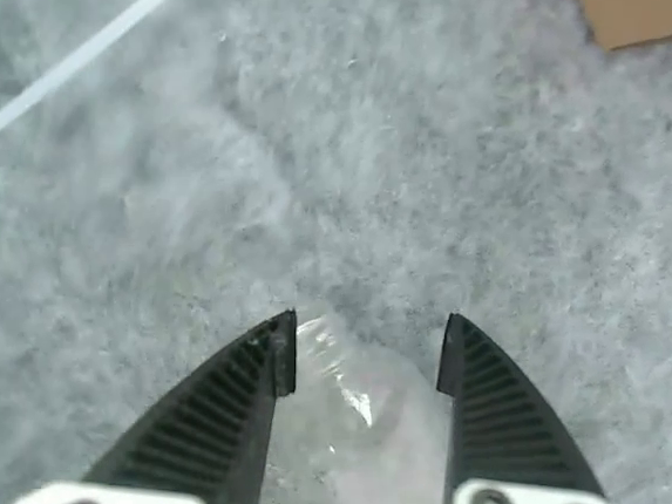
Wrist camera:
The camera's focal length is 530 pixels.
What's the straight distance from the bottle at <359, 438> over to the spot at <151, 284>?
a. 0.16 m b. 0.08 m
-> b. 0.08 m
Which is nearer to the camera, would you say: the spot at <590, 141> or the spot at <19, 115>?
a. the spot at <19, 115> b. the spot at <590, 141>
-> a. the spot at <19, 115>
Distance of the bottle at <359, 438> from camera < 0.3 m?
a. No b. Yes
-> b. Yes
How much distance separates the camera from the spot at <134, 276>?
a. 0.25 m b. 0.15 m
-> b. 0.15 m
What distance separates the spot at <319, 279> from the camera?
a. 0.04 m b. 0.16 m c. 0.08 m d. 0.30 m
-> b. 0.16 m
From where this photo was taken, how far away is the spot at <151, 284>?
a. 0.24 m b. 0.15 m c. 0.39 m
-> b. 0.15 m
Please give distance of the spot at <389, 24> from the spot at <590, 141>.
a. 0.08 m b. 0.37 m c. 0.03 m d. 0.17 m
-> a. 0.08 m
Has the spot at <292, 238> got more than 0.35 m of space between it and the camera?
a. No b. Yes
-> a. No
